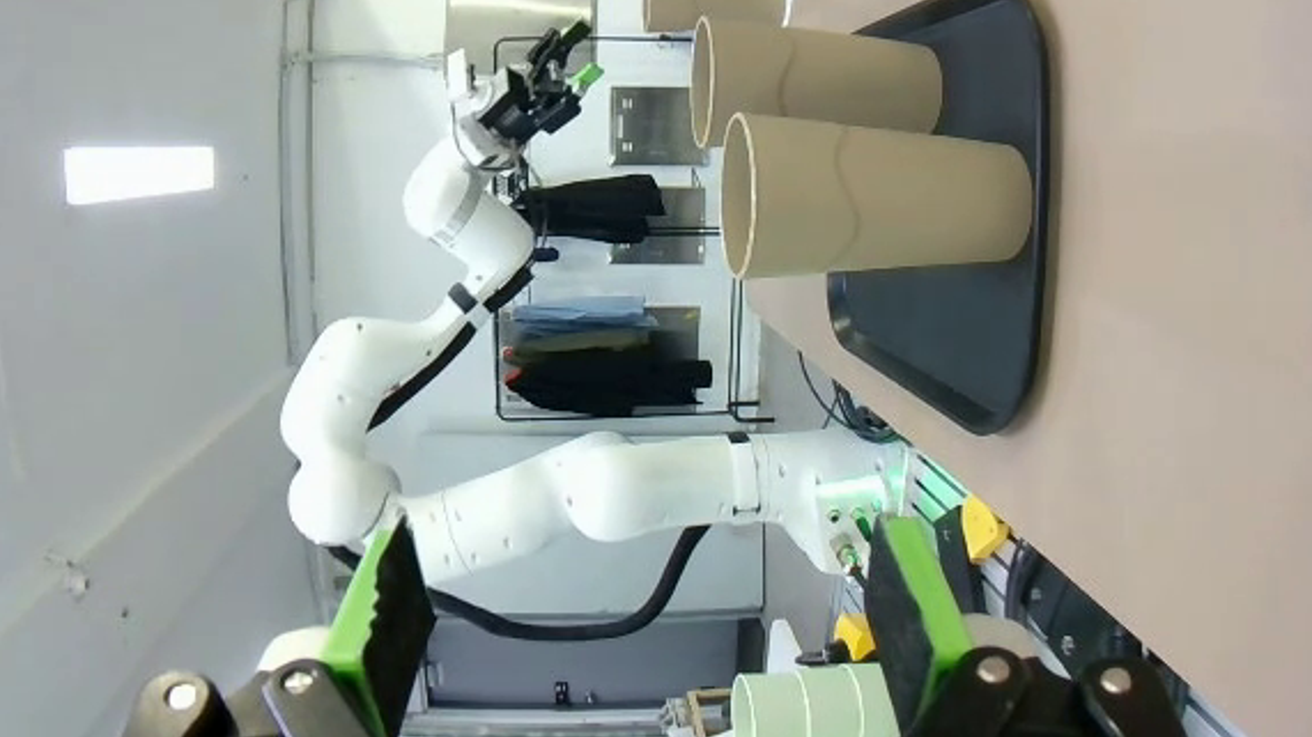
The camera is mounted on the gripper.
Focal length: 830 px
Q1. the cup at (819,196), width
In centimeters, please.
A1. Somewhere near 7.1 cm.

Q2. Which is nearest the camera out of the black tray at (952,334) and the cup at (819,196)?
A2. It looks like the cup is nearer.

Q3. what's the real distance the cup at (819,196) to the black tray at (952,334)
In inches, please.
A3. Approximately 7.1 in.

